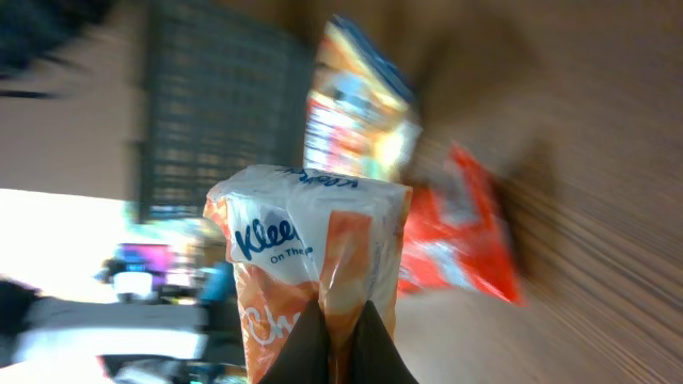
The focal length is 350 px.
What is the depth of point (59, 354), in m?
0.423
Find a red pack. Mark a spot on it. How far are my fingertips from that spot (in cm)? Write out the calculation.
Where the fingertips would meet: pixel (337, 317), depth ≈ 9.5 cm
Red pack: pixel (456, 245), depth ≈ 23.4 cm
Forward = object depth − fingertip depth = 23.4 − 9.5 = 13.9 cm
Right of the fingertips ≈ 8.0 cm
Down from the fingertips ≈ 0.3 cm
Total distance = √(forward² + right² + down²) = √(13.9² + 8.0² + 0.3²) = 16.0 cm
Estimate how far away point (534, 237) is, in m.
0.227
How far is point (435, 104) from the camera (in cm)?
32.7
